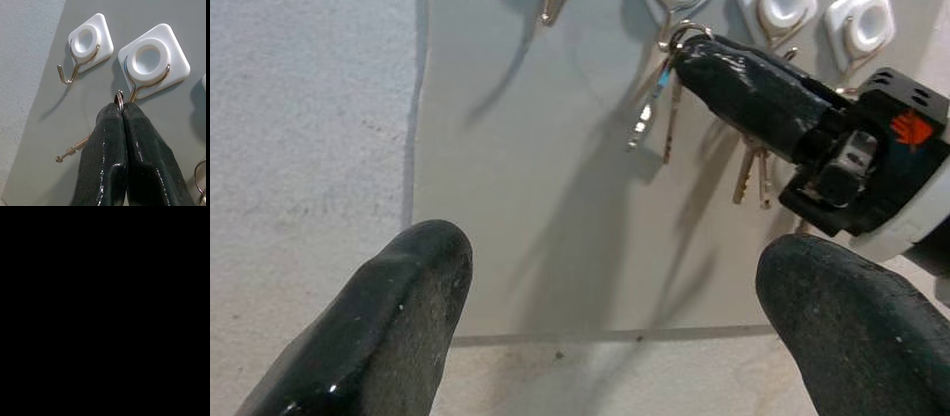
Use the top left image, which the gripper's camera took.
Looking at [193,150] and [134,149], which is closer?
[134,149]

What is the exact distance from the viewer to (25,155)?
0.196m

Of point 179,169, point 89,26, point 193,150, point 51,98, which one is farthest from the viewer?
point 51,98

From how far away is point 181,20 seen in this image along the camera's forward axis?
0.113 m

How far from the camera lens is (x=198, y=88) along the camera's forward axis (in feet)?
0.344

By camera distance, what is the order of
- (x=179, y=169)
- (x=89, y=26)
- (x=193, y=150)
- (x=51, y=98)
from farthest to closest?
(x=51, y=98)
(x=89, y=26)
(x=193, y=150)
(x=179, y=169)

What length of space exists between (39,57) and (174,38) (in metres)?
0.147

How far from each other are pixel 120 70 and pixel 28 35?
0.145 meters

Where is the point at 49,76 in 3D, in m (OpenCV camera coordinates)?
(-0.056, -0.028, 0.185)

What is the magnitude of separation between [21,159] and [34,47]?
130mm

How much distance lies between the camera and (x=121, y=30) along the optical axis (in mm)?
138

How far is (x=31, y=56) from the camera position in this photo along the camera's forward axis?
0.209m

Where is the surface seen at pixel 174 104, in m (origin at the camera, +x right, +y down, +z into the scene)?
(0.046, 0.001, 0.112)

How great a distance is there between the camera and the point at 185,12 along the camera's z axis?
113mm

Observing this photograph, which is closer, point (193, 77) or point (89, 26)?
point (193, 77)

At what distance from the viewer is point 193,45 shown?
10.8cm

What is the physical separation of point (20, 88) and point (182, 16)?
0.622 feet

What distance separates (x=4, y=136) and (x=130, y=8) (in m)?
0.209

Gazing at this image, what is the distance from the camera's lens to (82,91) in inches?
6.14

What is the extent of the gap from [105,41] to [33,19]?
122 millimetres

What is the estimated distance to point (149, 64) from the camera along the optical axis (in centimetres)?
11.8

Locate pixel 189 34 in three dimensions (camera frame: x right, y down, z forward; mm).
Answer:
(55, -43, 110)

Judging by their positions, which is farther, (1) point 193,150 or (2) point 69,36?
(2) point 69,36
